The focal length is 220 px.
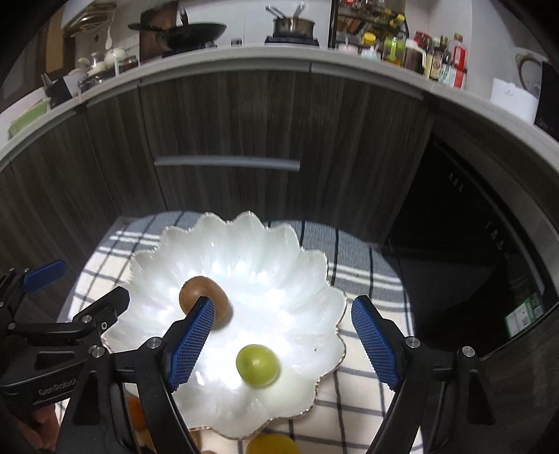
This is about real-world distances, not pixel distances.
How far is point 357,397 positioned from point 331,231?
0.938 feet

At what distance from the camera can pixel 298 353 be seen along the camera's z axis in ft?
0.750

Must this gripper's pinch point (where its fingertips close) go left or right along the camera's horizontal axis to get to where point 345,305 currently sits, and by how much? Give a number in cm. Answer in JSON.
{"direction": "right", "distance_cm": 6.6}

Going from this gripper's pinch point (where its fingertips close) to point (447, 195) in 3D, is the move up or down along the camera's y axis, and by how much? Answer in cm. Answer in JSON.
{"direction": "up", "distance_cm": 15.4}

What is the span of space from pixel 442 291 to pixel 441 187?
28.1 cm

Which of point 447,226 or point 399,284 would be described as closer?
point 399,284

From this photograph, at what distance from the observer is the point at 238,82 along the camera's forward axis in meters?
0.501

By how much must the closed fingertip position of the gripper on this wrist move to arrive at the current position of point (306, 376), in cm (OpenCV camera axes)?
(2.4, 10.3, 5.9)

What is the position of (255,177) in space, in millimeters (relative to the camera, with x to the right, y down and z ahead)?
(-97, -226, 742)

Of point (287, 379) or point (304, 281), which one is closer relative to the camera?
point (287, 379)

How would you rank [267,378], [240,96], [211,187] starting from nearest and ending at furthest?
[267,378] → [240,96] → [211,187]

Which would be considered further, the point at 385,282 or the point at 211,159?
the point at 211,159

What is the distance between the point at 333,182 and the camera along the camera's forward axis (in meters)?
0.724

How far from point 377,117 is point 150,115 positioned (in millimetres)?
768

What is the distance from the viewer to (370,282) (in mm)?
318

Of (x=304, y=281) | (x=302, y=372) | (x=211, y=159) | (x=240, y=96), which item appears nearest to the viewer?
(x=302, y=372)

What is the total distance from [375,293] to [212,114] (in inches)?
26.37

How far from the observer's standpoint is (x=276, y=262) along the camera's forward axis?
29.8cm

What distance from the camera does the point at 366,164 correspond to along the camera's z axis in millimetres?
654

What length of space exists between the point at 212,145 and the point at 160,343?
0.726 metres

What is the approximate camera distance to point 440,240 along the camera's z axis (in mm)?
467

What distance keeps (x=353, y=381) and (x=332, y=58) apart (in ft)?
2.258

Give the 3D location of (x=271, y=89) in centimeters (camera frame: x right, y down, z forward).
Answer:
(-3.3, -43.9, 51.6)

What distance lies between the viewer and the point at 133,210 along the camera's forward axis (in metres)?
0.917

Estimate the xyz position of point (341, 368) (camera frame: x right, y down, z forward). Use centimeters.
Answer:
(7.4, 16.0, 22.7)

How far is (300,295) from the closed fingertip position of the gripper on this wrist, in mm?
149

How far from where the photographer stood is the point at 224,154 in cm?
68.9
